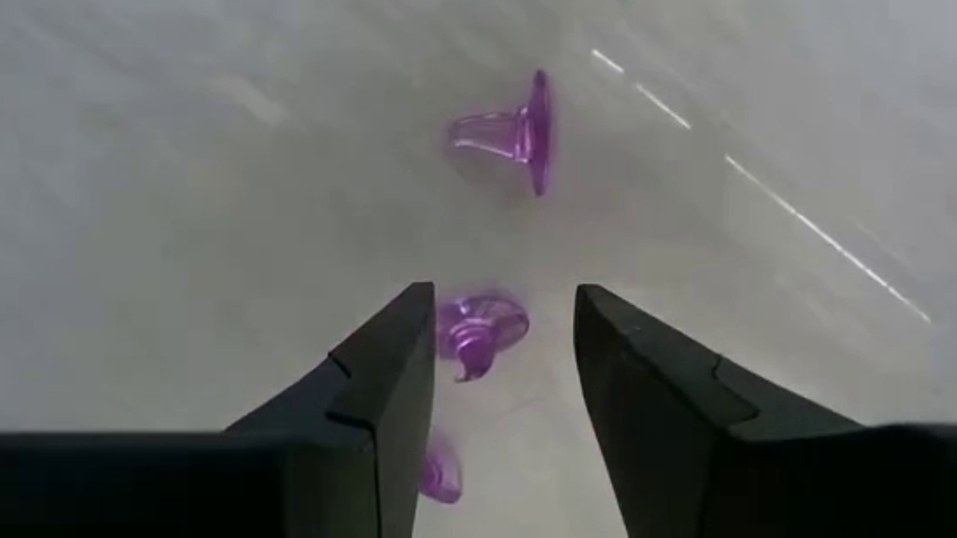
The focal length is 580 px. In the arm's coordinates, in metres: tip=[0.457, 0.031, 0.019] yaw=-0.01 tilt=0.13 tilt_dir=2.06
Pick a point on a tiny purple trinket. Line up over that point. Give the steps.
Tiny purple trinket: at (481, 330)
Where the gripper would land: (519, 283)
Offset right in the image ≈ -0.009 m
Offset up in the image ≈ -0.011 m
Image right, in the arm's axes = (cos(yaw), sin(yaw)) = (cos(-0.01), sin(-0.01)) = (1.000, -0.010)
Image up, in the arm's axes = (-sin(yaw), cos(yaw)) = (0.010, 1.000)
Move = offset right * image right + offset up * image up = -0.009 * (1.000, -0.010) + (-0.011) * (0.010, 1.000) = (-0.009, -0.011) m
New position = tip + move = (0.457, 0.031) + (-0.009, -0.011) = (0.448, 0.020) m
Length of the move = sqrt((-0.009)^2 + (-0.011)^2) = 0.014 m
Lined up already (within 0.02 m)? 0.014 < 0.02, so yes
